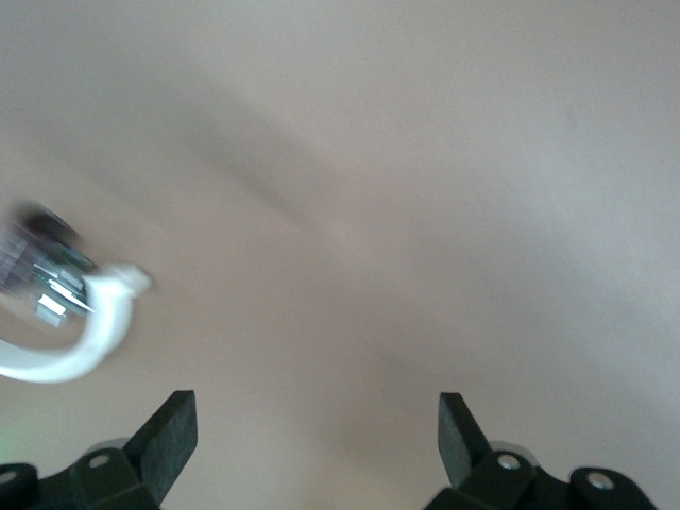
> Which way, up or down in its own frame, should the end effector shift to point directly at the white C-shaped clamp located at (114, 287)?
up
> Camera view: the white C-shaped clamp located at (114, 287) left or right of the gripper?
left
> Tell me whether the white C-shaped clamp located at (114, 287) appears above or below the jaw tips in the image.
above
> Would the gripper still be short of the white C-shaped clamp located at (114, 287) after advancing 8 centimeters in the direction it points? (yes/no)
yes
